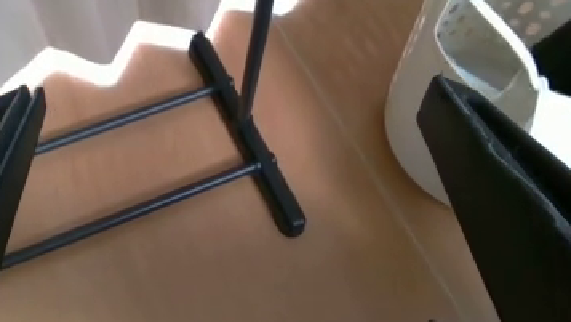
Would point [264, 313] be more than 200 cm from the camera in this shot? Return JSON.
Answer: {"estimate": false}
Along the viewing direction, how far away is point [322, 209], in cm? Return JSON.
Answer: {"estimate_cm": 88.5}
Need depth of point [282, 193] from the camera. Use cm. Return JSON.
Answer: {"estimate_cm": 85.2}
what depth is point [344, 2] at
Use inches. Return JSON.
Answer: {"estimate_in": 43.7}
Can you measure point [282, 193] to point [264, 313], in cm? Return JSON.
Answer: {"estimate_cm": 18.4}
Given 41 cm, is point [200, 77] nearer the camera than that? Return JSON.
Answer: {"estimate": false}
